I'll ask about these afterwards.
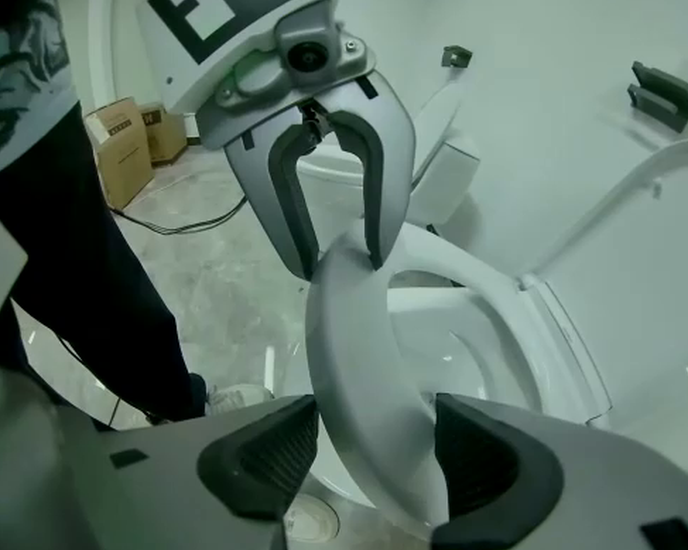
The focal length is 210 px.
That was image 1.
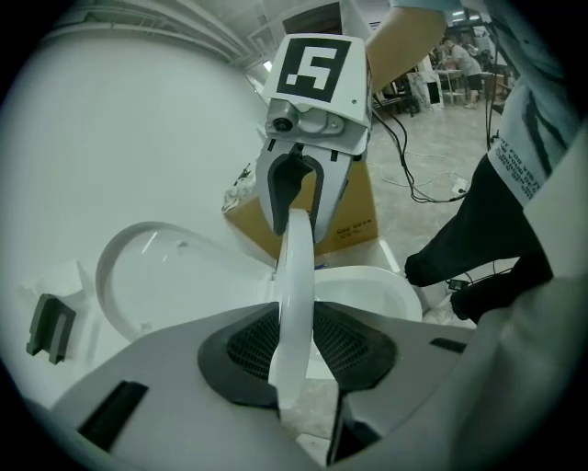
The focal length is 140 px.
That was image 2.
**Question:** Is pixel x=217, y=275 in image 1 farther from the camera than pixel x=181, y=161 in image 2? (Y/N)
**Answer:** Y

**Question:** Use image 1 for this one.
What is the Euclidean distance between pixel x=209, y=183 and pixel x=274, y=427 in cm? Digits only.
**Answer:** 168.7

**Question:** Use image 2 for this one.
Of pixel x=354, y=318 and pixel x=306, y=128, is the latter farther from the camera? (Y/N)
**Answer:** Y

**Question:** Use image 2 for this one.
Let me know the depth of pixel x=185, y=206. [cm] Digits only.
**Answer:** 57.7

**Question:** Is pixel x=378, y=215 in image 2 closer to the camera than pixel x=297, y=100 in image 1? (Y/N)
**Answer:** N

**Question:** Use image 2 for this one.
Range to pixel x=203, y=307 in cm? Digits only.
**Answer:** 34.3

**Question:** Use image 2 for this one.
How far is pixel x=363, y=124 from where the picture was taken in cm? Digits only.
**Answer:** 9.1

